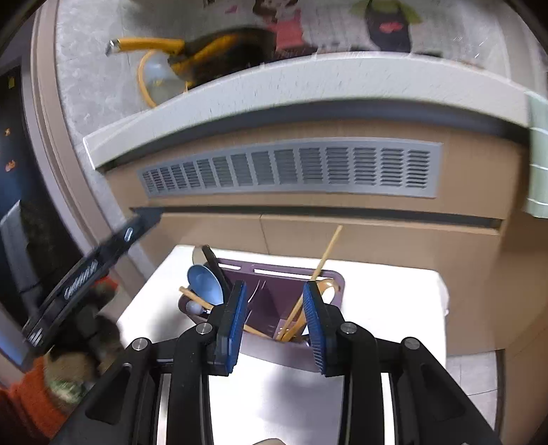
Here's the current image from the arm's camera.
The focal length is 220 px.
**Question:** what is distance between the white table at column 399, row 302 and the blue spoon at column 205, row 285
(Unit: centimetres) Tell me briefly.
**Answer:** About 28.8 cm, straight-line.

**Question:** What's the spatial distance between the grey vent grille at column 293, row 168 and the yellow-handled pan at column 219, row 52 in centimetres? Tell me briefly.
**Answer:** About 36.5 cm.

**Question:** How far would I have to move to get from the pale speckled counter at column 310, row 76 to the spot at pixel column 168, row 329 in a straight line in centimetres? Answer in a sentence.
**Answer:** It comes to 44.5 cm.

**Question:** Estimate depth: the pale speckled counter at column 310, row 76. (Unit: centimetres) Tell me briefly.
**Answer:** Maybe 20.5 cm.

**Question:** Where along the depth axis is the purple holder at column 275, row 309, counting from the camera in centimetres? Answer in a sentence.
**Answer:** I'd estimate 28.8 cm.

